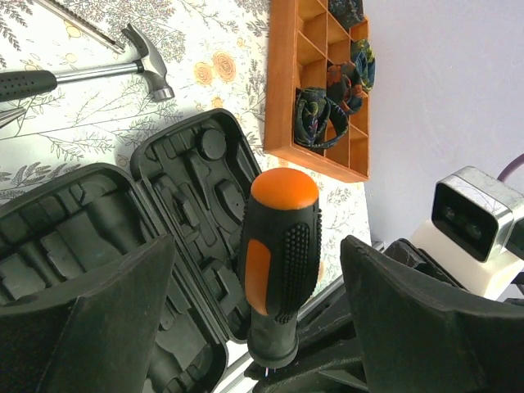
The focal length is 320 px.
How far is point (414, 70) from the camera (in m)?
0.643
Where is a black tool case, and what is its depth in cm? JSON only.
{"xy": [77, 223], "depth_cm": 25.4}
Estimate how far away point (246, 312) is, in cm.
40.1
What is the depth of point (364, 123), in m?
0.631
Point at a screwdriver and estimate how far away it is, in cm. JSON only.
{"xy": [279, 254], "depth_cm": 10.7}
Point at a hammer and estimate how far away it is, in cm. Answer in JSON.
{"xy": [19, 85], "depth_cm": 23.1}
